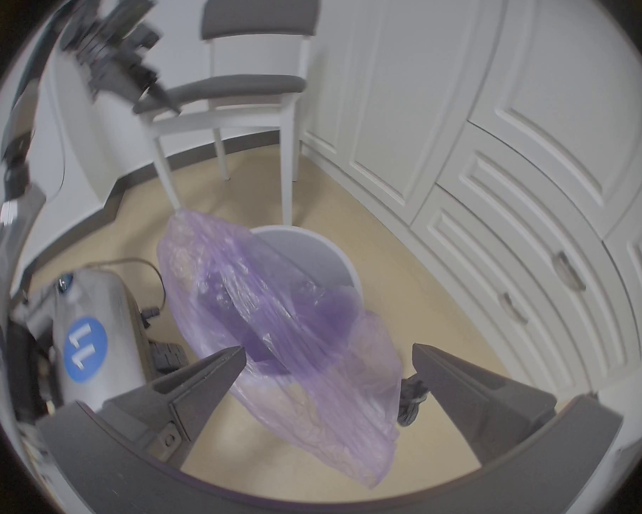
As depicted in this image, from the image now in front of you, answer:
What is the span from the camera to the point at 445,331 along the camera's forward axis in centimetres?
45.2

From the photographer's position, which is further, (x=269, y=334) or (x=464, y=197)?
(x=464, y=197)

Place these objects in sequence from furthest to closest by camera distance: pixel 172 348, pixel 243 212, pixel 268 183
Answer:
pixel 268 183 → pixel 243 212 → pixel 172 348

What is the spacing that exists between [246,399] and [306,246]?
22.9 centimetres

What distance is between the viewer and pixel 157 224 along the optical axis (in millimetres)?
570

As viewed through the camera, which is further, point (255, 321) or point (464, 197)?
point (464, 197)

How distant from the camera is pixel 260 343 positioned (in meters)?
0.188

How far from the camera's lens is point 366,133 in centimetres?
55.9

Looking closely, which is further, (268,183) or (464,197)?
(268,183)

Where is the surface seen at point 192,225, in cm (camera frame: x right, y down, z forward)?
(-18.9, -4.7, 23.6)

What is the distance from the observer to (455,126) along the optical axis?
0.313 meters

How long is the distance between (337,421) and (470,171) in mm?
531

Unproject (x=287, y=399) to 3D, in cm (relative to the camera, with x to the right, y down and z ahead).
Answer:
(-3.3, 13.5, 14.5)

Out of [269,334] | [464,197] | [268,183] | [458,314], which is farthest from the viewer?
[268,183]

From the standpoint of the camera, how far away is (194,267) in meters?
0.216

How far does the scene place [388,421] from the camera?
0.136m

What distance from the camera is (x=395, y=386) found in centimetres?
14.5

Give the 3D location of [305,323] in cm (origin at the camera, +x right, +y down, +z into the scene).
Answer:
(-1.7, 7.7, 20.3)

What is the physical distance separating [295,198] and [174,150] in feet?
2.518

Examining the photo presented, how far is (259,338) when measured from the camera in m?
0.191

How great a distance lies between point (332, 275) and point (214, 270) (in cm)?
17.7

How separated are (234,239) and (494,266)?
0.585 meters

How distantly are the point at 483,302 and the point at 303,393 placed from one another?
1.814ft
